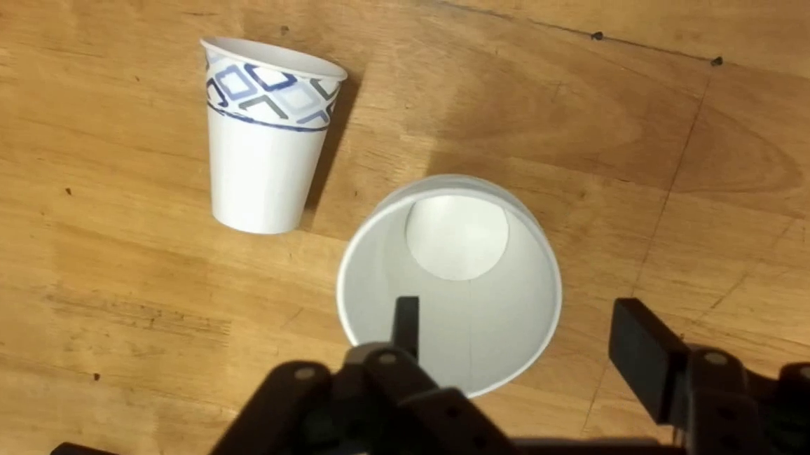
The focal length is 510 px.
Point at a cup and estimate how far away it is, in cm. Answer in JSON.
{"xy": [273, 86], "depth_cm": 24.9}
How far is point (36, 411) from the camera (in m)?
0.414
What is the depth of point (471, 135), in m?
0.317
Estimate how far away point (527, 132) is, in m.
0.314
